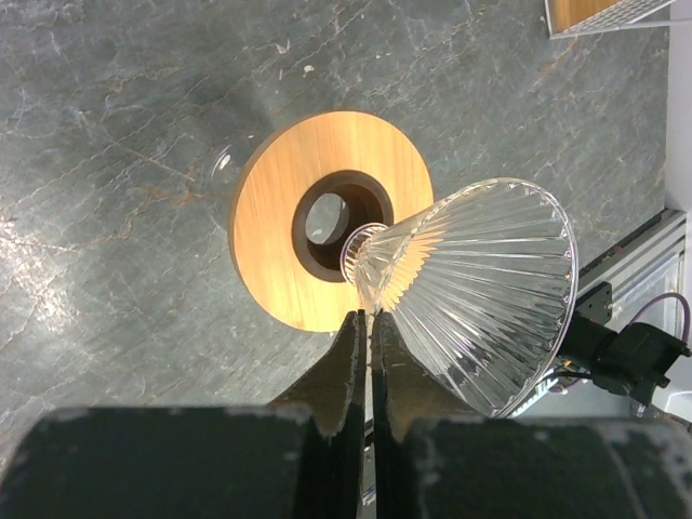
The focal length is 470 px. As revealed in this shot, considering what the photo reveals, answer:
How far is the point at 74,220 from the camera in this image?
1.048ft

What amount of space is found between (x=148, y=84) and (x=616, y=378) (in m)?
0.55

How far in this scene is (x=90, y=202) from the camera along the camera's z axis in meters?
0.32

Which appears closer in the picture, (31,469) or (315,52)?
(31,469)

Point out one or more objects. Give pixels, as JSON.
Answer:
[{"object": "wooden ring", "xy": [279, 215]}, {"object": "glass cone", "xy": [471, 292]}]

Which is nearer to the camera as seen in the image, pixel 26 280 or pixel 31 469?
pixel 31 469

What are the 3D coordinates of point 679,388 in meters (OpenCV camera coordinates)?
(0.357, 0.138, 0.473)

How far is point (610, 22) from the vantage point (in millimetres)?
477

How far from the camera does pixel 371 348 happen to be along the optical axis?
0.11 m

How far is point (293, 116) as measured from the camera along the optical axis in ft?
1.21

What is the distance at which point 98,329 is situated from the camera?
34.7 cm

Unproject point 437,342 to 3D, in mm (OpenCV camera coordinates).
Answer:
(39, 35, 195)

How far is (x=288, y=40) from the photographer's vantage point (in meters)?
0.35

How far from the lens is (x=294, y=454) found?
0.03 metres

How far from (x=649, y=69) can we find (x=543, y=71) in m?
0.20

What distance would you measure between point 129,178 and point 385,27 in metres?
0.23

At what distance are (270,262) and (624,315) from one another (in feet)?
2.21

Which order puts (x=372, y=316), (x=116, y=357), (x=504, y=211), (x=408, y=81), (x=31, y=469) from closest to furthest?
(x=31, y=469) < (x=372, y=316) < (x=504, y=211) < (x=116, y=357) < (x=408, y=81)
